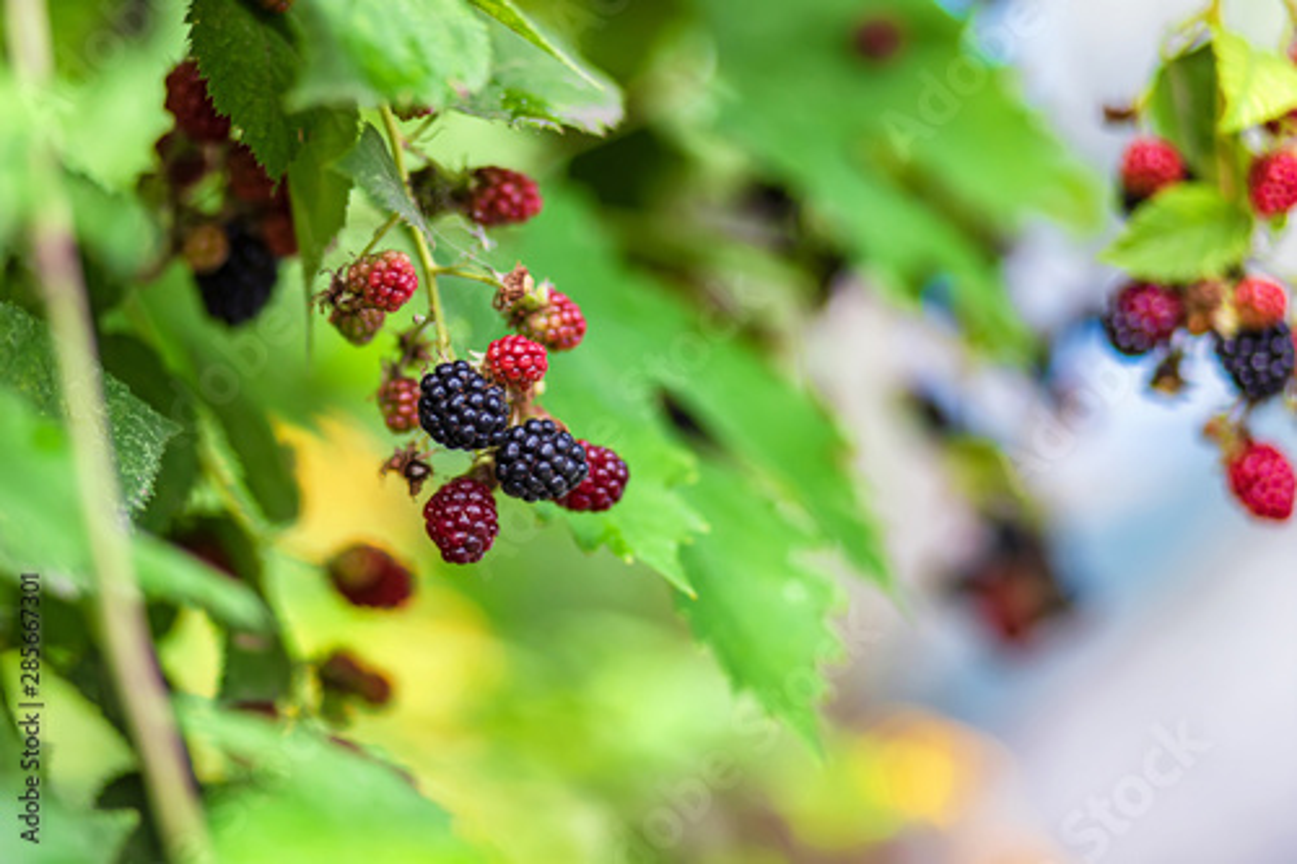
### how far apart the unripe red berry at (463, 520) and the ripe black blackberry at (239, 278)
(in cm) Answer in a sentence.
A string stretched from the unripe red berry at (463, 520) to the ripe black blackberry at (239, 278) would measure 10.0 cm.

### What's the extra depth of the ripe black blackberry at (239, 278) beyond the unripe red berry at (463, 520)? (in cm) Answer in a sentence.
Relative to the camera, the ripe black blackberry at (239, 278) is deeper than the unripe red berry at (463, 520) by 6.4 cm.

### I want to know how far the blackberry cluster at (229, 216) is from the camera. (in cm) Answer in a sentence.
In this image, the depth of the blackberry cluster at (229, 216) is roughly 48.6 cm.

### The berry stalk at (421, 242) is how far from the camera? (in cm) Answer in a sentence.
The berry stalk at (421, 242) is at a depth of 42.7 cm.

